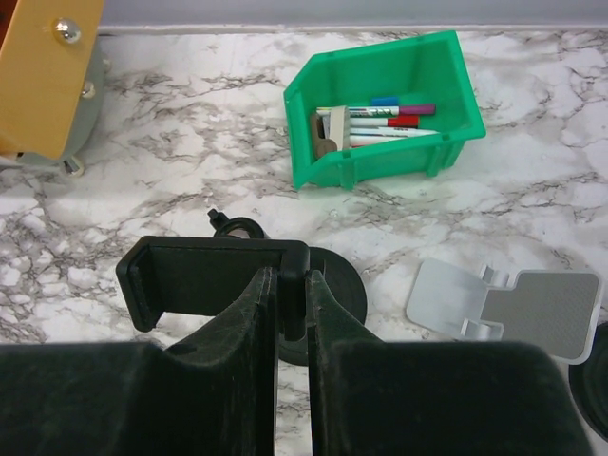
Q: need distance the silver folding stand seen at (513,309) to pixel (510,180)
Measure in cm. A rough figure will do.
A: 16 cm
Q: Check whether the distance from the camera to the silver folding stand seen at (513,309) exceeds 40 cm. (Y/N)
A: N
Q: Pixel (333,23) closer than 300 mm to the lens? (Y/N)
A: N
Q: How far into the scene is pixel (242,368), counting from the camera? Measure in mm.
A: 68 mm
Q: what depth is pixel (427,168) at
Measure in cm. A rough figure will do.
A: 37 cm
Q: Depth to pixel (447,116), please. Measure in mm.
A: 387 mm
